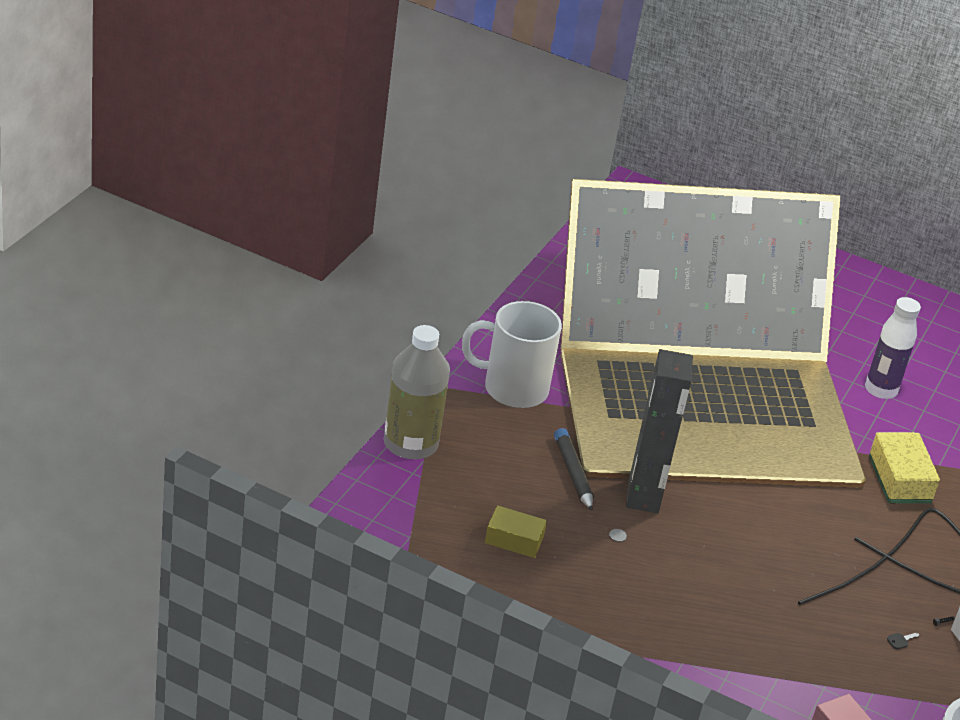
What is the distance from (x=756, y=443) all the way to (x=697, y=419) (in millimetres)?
79

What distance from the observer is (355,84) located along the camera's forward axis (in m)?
3.476

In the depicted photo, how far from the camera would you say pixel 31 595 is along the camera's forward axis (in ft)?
9.809

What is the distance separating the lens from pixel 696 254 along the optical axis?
2.578 m

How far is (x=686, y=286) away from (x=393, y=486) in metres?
0.497

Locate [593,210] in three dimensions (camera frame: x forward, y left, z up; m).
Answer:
(2.553, -0.144, 0.189)

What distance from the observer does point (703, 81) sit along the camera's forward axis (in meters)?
2.807

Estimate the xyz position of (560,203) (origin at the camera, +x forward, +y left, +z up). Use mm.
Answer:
(3983, -159, 309)

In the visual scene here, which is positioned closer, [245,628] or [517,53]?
[245,628]

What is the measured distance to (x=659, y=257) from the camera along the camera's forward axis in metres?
2.572

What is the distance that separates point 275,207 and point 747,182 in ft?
3.537

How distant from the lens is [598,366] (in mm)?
2547

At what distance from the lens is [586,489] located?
7.726ft

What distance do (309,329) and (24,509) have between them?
663 millimetres

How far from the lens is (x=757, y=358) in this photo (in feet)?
8.541

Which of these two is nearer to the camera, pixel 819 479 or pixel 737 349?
pixel 819 479
